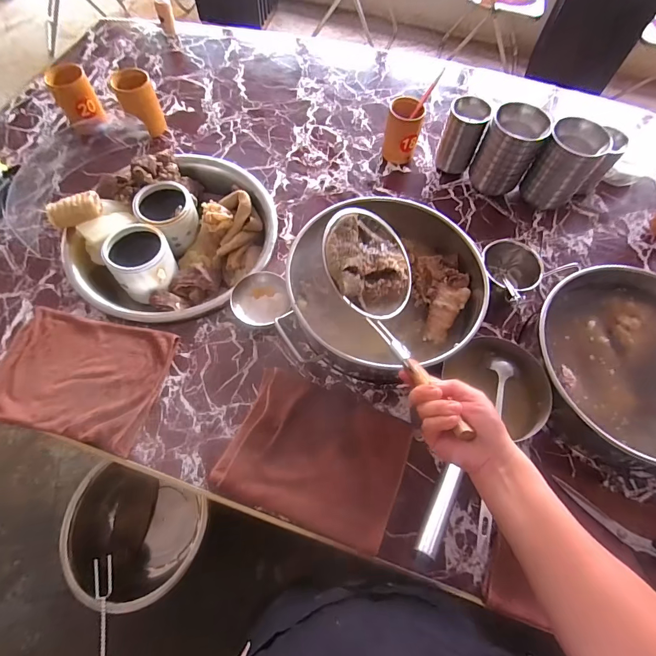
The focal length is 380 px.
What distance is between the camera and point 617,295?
0.733m

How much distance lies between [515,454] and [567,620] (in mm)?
148

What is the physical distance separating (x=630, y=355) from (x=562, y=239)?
0.319 m

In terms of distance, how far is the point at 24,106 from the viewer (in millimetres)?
1013

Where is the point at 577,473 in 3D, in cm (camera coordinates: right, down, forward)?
(43.3, 25.2, 66.5)

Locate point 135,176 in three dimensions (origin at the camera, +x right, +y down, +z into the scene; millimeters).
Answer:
(-440, -348, 878)

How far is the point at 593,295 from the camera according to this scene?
0.731 m

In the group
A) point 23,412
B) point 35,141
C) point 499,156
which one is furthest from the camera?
point 35,141

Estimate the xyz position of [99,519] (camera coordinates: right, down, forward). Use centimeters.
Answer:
(-63.0, 52.7, 105.7)

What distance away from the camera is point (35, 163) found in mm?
917

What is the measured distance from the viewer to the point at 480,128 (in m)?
0.851

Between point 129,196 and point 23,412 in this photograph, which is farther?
point 129,196

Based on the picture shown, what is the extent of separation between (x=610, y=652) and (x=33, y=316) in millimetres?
960

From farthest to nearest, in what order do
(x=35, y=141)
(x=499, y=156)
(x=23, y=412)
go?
(x=35, y=141), (x=499, y=156), (x=23, y=412)

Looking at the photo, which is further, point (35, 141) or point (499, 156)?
point (35, 141)

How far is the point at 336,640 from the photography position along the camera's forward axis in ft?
1.095

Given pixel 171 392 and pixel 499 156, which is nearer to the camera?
pixel 171 392

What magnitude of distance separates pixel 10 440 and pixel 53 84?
1.263 meters

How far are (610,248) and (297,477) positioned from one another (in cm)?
86.7

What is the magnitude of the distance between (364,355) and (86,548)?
0.925 metres

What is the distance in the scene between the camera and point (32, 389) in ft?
2.216

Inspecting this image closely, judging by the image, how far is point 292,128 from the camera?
3.300 ft

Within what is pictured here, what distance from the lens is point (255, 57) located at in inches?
45.21
